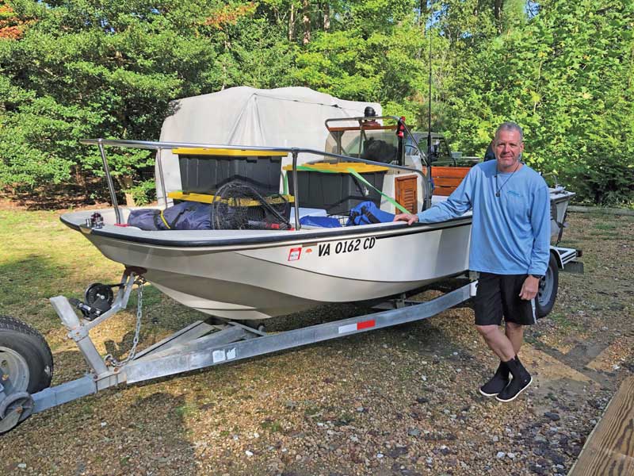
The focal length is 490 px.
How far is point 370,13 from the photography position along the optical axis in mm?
16531

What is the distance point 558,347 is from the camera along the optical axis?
4.11 meters

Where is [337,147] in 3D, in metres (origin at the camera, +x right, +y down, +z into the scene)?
(0.22, -0.99, 5.37)

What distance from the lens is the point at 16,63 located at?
1134 centimetres

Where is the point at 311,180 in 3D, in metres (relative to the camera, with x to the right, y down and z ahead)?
(-0.05, -0.49, 4.19)

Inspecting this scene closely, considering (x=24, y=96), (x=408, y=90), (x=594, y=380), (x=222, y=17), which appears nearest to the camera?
(x=594, y=380)

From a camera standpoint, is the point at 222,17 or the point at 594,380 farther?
the point at 222,17

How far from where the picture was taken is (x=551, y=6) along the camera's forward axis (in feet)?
43.5

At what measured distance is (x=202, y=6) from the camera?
41.4 ft

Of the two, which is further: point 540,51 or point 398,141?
point 540,51

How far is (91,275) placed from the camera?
6.48 metres

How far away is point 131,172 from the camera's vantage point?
41.9ft

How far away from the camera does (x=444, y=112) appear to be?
21.2 m

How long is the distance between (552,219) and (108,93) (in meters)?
10.4

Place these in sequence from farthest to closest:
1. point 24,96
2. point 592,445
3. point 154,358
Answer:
point 24,96
point 154,358
point 592,445

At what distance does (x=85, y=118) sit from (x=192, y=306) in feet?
33.5

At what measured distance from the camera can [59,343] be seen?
428cm

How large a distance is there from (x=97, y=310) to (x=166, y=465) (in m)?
0.95

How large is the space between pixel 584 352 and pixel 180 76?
1164 cm

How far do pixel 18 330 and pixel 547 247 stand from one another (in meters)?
3.10

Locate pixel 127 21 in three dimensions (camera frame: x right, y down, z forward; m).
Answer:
(-4.25, -4.88, 11.02)

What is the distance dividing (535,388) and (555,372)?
1.13ft
